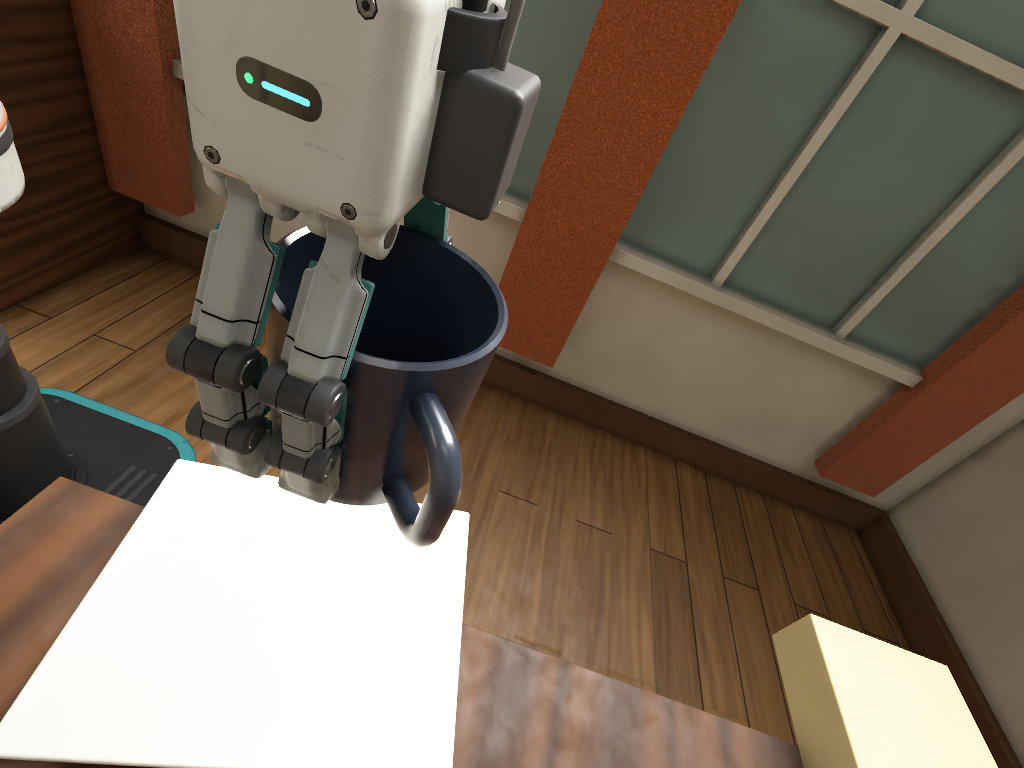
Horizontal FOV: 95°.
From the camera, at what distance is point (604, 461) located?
1738 millimetres

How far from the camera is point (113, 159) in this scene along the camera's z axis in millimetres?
1462

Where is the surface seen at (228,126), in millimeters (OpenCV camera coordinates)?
(-66, -60, 109)

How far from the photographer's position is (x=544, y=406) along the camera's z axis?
1840 mm

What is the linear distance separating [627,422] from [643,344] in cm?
33.4

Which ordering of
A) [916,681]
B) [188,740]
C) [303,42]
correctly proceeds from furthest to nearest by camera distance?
[916,681] > [188,740] > [303,42]

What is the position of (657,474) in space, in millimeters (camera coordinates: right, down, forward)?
(549, 342, 1782)

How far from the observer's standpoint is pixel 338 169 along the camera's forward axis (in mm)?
110

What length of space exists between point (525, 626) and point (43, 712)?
1.050m

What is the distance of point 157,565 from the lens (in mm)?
368

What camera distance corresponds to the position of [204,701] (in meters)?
0.319

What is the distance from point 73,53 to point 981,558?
3.046 metres

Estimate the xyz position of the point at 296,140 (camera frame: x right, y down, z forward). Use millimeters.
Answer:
(-49, -56, 108)

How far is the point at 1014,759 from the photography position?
4.061 feet

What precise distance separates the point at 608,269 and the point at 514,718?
132.0cm

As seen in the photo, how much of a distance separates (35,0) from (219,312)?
173.5 centimetres

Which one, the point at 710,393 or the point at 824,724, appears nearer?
the point at 824,724

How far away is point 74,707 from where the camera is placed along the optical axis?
297 millimetres

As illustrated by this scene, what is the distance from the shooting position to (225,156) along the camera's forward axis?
0.114m

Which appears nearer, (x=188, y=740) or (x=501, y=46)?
(x=501, y=46)

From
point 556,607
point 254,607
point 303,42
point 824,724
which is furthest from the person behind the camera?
point 556,607

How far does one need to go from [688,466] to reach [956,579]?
0.879m
